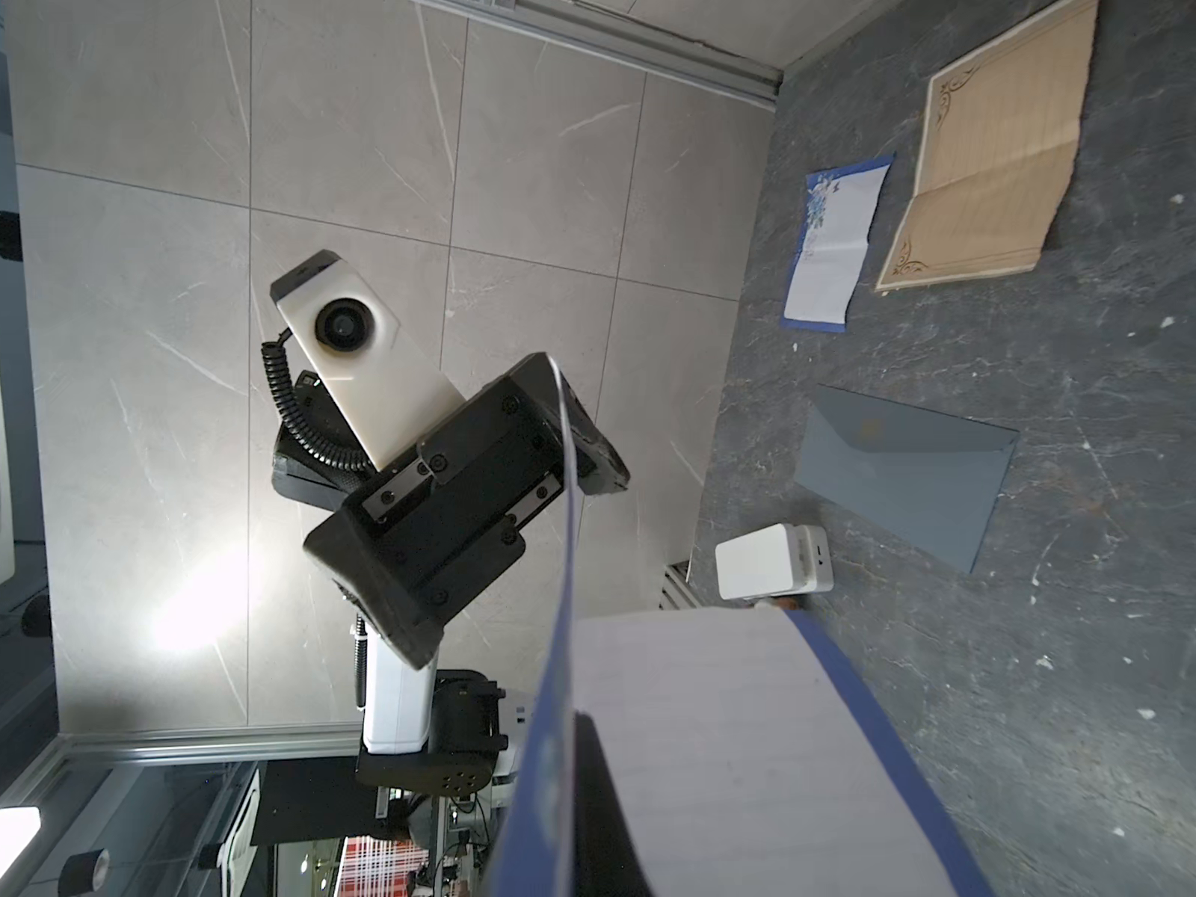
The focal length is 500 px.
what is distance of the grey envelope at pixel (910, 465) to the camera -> around 45.3 centimetres
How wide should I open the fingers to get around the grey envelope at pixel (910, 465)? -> around 10.8 centimetres
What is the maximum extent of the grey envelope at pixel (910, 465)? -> around 20.5 centimetres
